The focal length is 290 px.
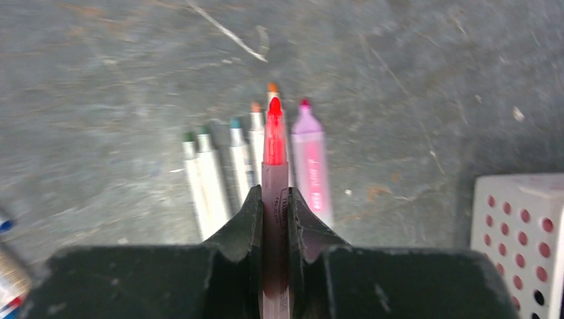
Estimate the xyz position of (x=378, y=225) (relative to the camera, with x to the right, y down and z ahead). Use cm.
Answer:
(8.0, 5.3, 23.4)

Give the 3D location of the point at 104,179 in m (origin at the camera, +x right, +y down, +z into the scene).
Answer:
(-0.141, 0.015, 0.228)

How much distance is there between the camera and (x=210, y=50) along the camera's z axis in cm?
21.3

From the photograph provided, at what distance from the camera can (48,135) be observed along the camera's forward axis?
22.3cm

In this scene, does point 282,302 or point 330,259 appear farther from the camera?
point 282,302

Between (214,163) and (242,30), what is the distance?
10.2 centimetres

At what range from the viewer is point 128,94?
0.716ft

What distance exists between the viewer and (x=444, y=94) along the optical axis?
8.57 inches

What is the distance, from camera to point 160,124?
0.222 meters

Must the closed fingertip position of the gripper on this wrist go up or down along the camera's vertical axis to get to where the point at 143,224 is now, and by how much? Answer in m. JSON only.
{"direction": "down", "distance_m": 0.036}

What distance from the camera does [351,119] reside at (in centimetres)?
22.1

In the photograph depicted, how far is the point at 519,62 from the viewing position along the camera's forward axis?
0.703 ft

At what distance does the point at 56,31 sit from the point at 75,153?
0.091 meters

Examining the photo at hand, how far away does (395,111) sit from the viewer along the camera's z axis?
0.220 m

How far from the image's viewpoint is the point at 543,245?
0.162m

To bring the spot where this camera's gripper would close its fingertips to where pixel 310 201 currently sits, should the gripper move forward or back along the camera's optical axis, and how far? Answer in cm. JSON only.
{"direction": "forward", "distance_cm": 6.8}

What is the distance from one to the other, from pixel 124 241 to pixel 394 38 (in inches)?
10.48

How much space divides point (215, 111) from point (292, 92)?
61mm

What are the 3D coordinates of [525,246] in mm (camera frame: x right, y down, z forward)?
(151, 53, 176)

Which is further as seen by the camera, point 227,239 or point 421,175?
point 421,175

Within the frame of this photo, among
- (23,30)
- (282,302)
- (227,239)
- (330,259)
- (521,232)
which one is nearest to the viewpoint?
(330,259)

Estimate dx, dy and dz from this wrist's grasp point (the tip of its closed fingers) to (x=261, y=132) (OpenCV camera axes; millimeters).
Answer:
(-13, -38, 70)

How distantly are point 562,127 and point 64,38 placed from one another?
385mm

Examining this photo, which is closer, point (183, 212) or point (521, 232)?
point (521, 232)

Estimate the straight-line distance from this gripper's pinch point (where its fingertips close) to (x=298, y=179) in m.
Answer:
0.071

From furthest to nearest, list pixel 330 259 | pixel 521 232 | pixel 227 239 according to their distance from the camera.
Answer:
pixel 521 232
pixel 227 239
pixel 330 259

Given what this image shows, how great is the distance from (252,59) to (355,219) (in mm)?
149
